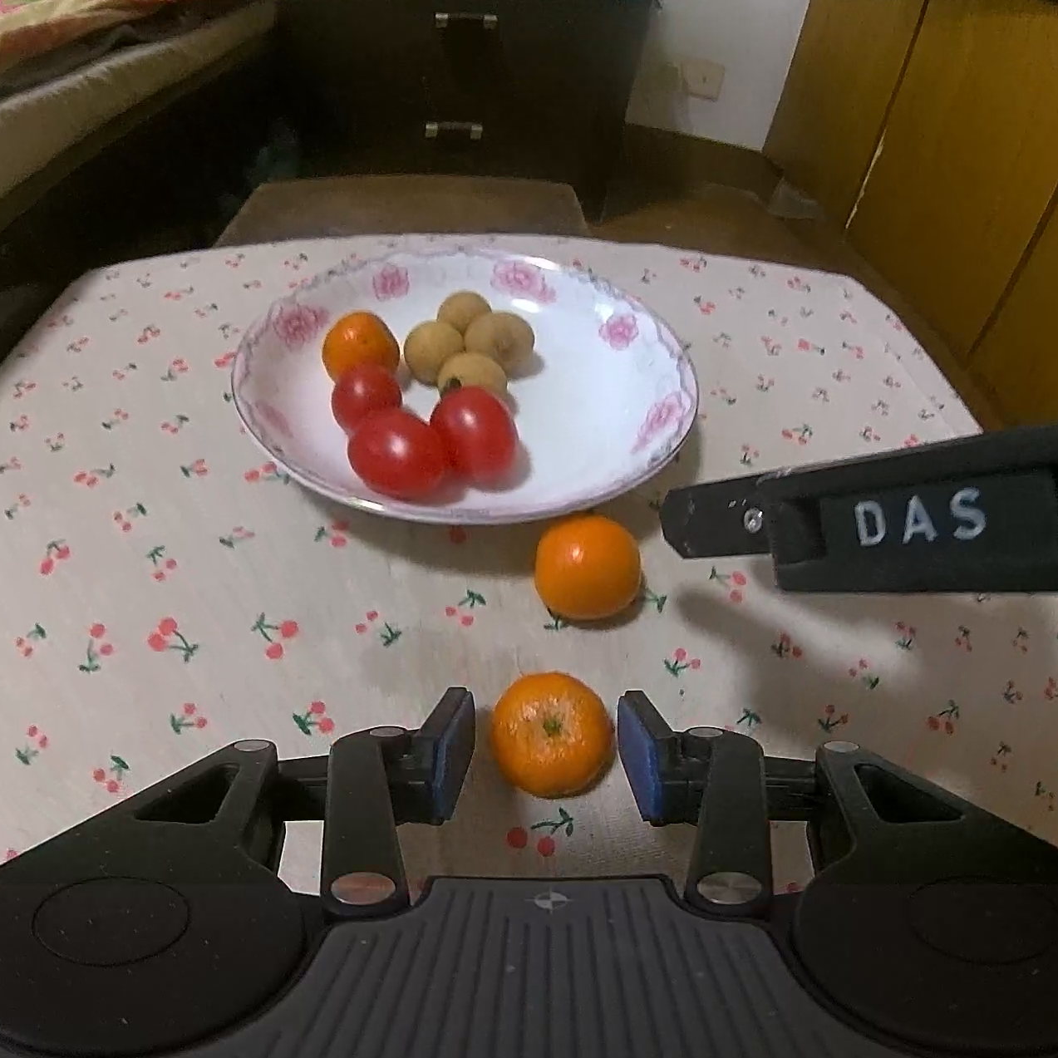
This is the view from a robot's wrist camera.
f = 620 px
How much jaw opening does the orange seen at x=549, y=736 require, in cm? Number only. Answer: 3.5
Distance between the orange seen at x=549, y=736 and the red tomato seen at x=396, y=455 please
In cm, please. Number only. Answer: 10.3
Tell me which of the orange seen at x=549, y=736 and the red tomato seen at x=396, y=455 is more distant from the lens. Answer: red tomato
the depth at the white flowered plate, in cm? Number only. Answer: 26.6
